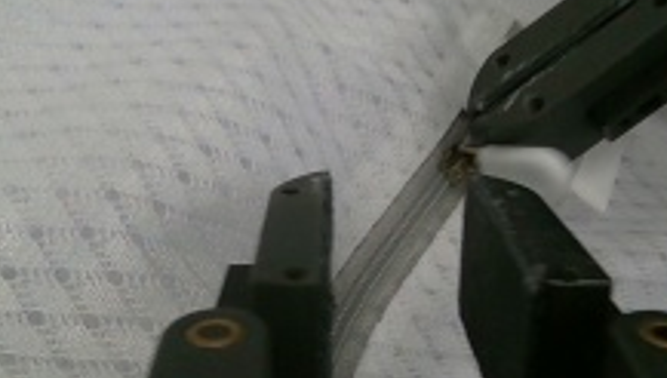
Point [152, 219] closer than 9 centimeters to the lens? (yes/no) No
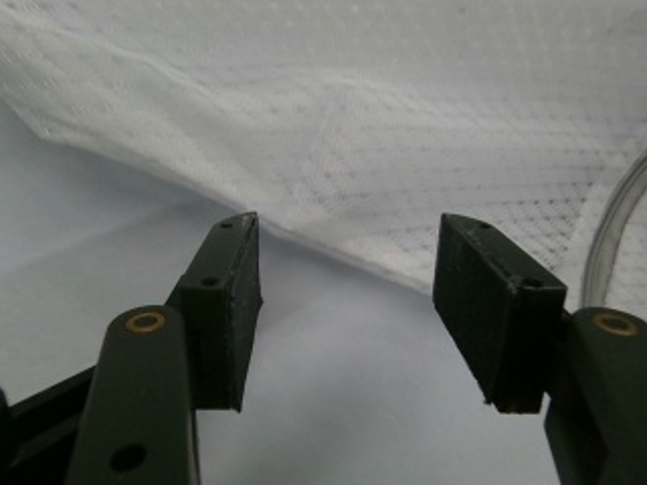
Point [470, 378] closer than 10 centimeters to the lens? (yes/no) No
